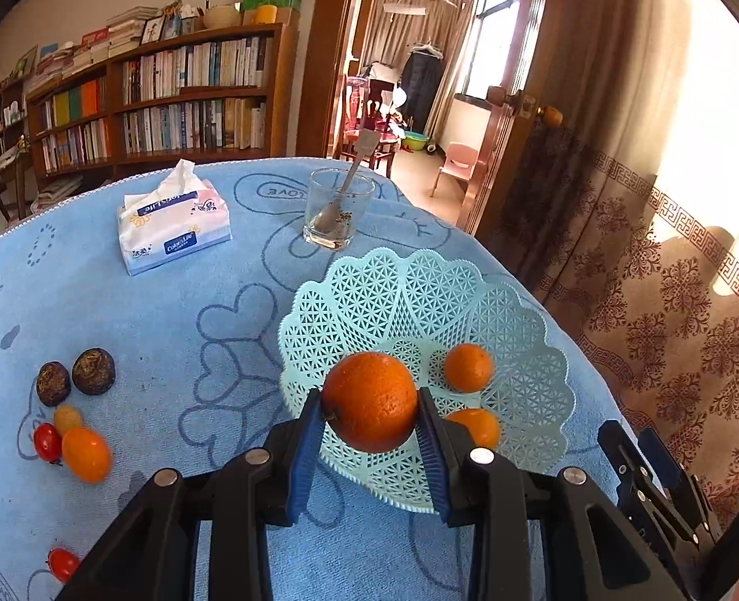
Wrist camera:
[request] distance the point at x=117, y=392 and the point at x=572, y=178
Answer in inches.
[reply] Straight line: 44.4 in.
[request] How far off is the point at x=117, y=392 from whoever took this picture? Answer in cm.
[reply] Estimated at 17.7 cm.
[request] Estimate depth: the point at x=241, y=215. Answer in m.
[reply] 0.370 m.
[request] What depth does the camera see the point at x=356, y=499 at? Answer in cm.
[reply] It's roughly 16.8 cm from the lens.
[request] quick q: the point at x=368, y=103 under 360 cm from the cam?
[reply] yes
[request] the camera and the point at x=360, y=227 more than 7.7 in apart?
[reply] yes
